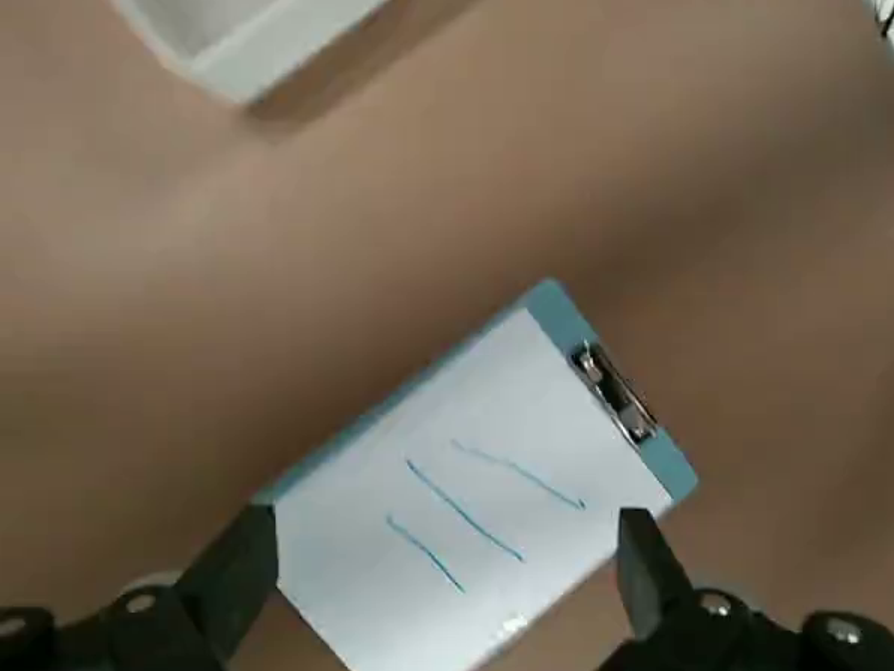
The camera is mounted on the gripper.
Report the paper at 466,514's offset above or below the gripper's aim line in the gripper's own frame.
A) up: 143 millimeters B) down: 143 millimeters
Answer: B) down: 143 millimeters
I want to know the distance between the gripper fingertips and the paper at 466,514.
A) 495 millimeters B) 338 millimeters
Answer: B) 338 millimeters
